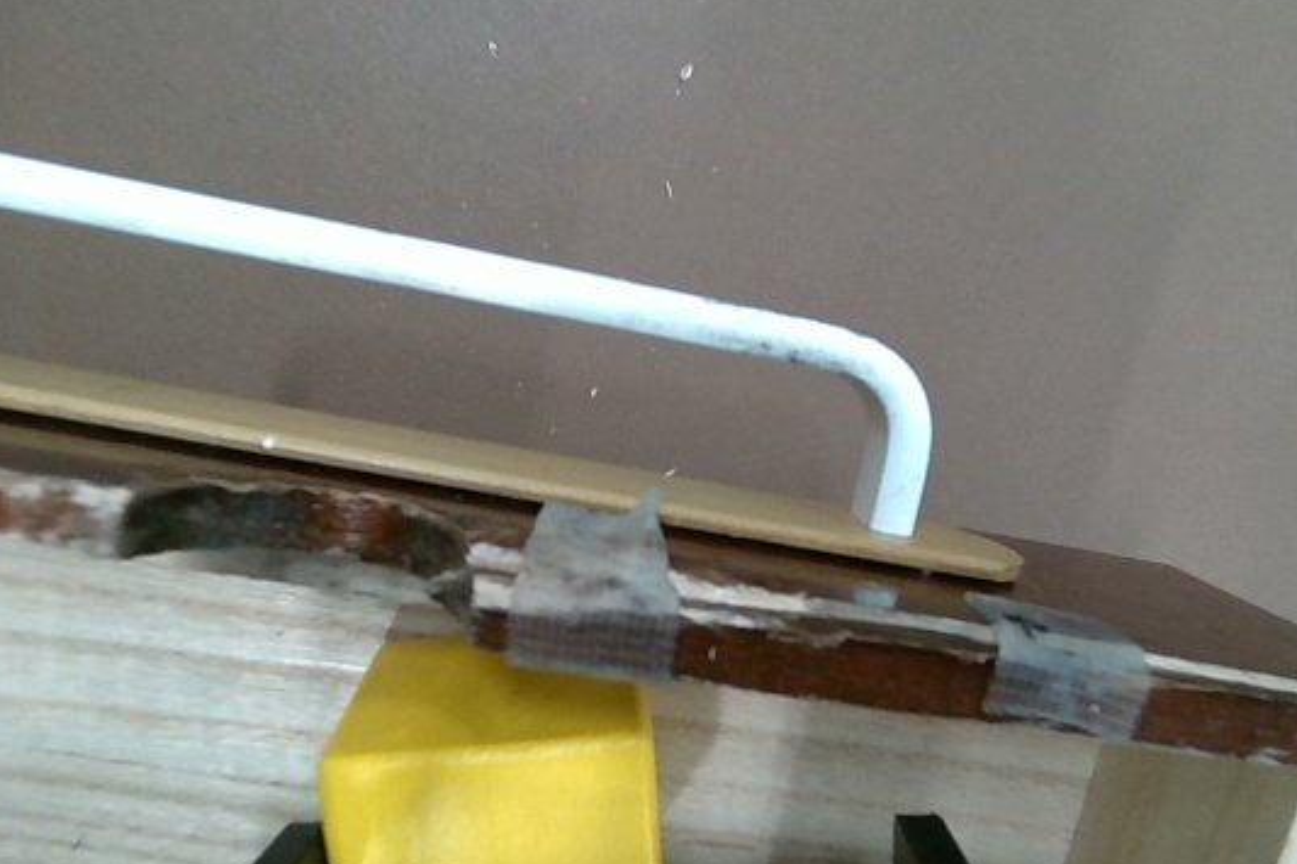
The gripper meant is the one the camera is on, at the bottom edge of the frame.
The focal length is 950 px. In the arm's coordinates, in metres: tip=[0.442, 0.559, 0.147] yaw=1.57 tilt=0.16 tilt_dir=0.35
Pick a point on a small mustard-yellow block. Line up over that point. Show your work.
Small mustard-yellow block: pixel (507, 845)
Where the gripper would land: (618, 835)
Error right in the picture ≈ -0.015 m
Error up in the picture ≈ 0.017 m
Picture right, in the arm's axes = (cos(yaw), sin(yaw)) = (cos(1.57), sin(1.57)) = (0.001, 1.000)
Picture up, in the arm's axes = (-sin(yaw), cos(yaw)) = (-1.000, 0.001)
Move = error right × picture right + error up × picture up = -0.015 × (0.001, 1.000) + 0.017 × (-1.000, 0.001) = (-0.017, -0.015) m
New position = tip + move = (0.442, 0.559) + (-0.017, -0.015) = (0.425, 0.544) m
Distance to move = √((-0.017)² + (-0.015)²) = 0.023 m
Lined up to begin with (within 0.02 m)? 0.023 ≥ 0.02, so no
